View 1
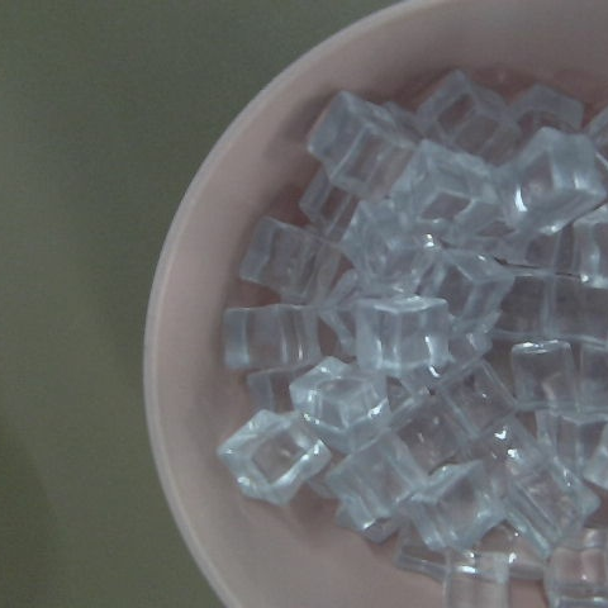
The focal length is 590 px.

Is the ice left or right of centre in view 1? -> right
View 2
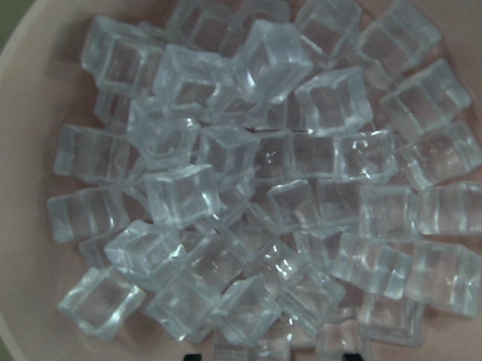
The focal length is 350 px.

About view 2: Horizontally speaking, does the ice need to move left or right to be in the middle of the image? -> right
